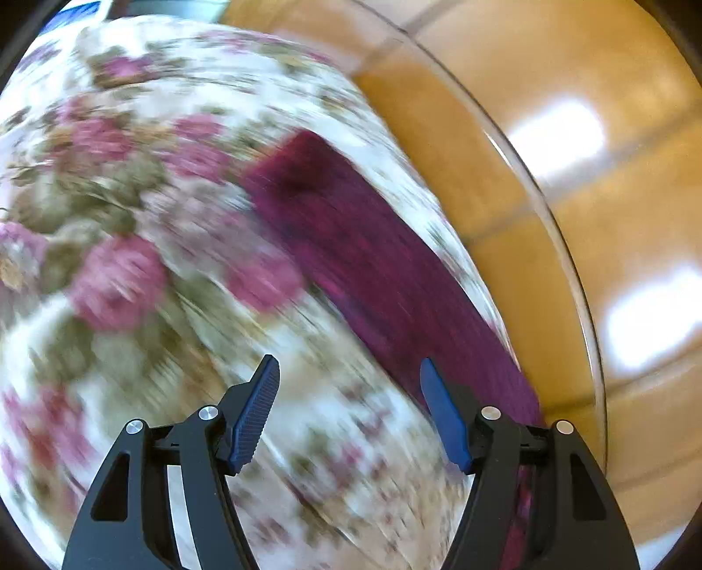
Q1. Point column 315, row 390 and point column 347, row 99: how much farther off is the second one (inches)? A rough figure will do.
A1. 7in

Q2. quick check: point column 295, row 72 or point column 461, row 178 closer to cam?
A2. Point column 295, row 72

Q3. Work out how far point column 306, row 220 is from the camera's viewpoint. (Unit: inches) A rough figure will do.
A3. 8in

Q4. Please tell me whether point column 508, row 244 or point column 138, row 172 is farther from the camera.
A4. Point column 508, row 244

Q5. What is the distance between point column 295, row 72 and point column 138, row 172, measured point to point (inches)? A rough figure will do.
A5. 11in

